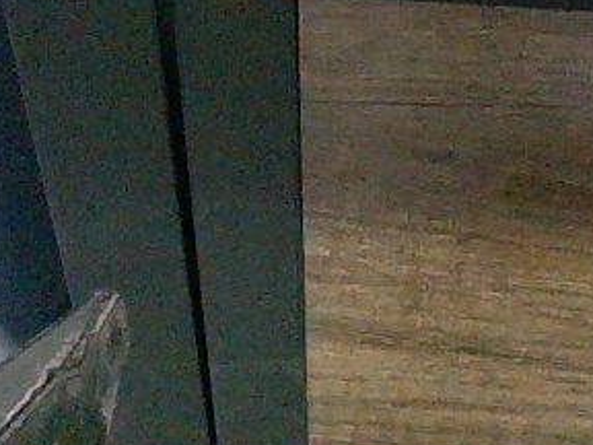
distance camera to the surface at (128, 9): 18.0 centimeters
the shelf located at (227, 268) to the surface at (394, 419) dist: 7.6 centimeters
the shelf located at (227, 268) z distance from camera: 22.3 centimeters
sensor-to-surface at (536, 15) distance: 16.8 centimeters
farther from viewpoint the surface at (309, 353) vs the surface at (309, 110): The surface at (309, 353)
